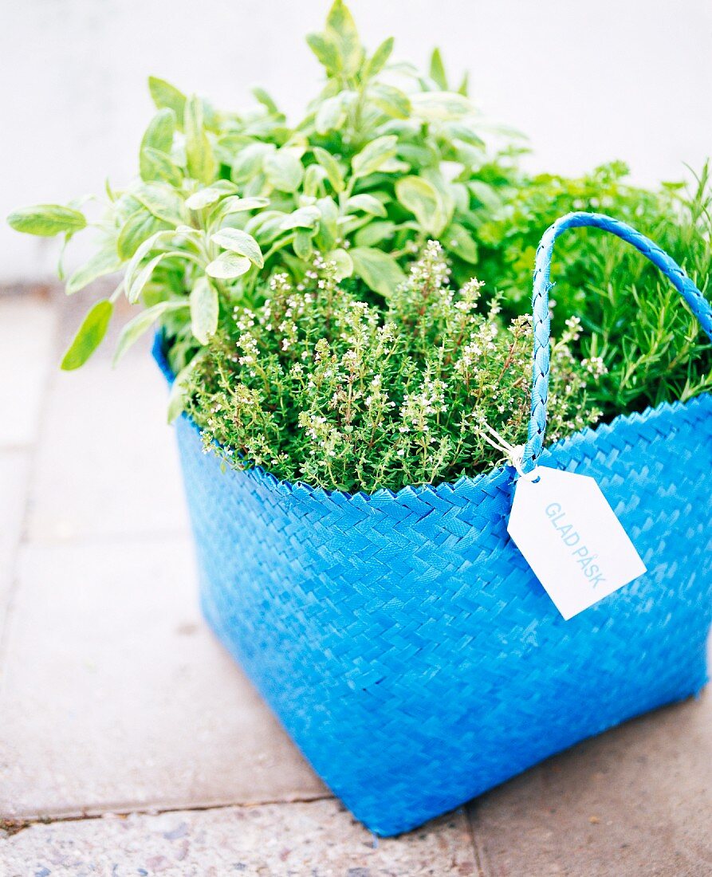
What's the distance to the green leaf at (198,143) from the camera position (centimetres)?
Somewhere near 86.5cm.
What depth would a depth sensor at the camera report for the surface at (445,603) (centimetres)?
It's about 79.8cm away.
Tell me the distance between the green leaf at (198,143) and the thyme plant at (378,382). (Unit: centimetres)
Around 21.7cm.
Give the 3D distance separating the white paper tag at (572,537) and the white string at (503,446). (Unit: centimetres)
My estimate is 6.6cm.
Quick one: depth of the thyme plant at (378,382) (centimetres)?
Somewhere near 77.1cm.
Camera distance of the white string (centimetres)?
77.7cm from the camera.
